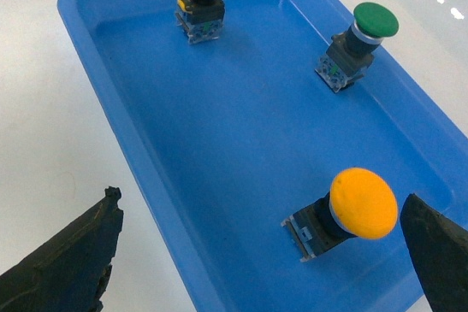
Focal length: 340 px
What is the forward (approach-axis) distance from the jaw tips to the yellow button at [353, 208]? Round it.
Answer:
About 0.05 meters
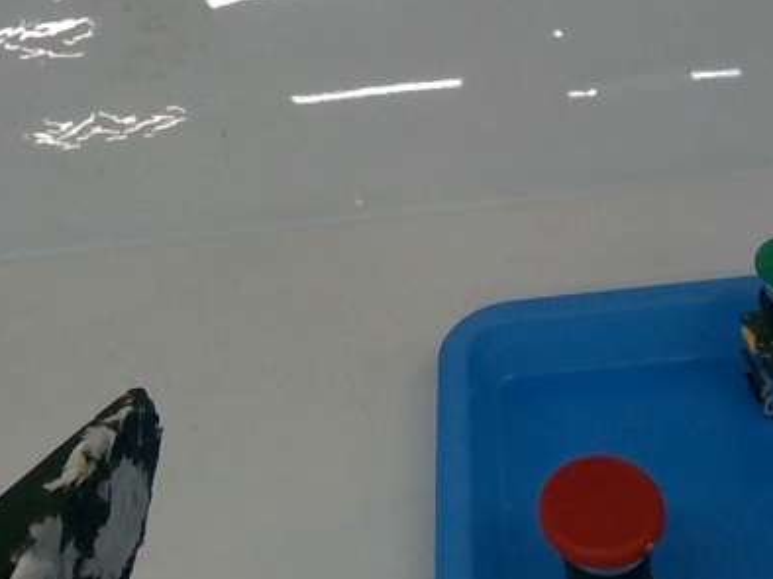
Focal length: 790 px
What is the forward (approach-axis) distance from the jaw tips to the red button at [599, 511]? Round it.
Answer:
About 0.09 meters
